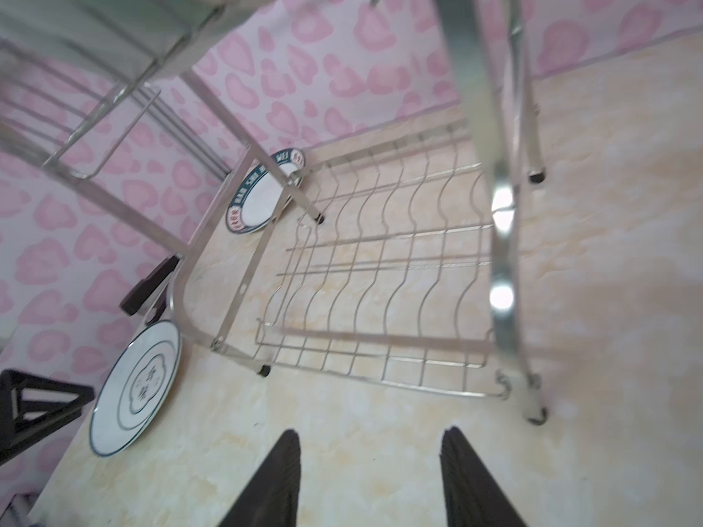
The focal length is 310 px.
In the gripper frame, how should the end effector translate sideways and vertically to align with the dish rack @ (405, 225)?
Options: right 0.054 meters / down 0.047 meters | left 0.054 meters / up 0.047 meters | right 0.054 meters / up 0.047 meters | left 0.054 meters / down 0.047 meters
right 0.054 meters / down 0.047 meters

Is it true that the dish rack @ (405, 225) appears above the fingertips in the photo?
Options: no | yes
yes

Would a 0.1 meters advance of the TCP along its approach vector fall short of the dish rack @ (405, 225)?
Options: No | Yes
Yes

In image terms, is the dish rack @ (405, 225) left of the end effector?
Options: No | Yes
No

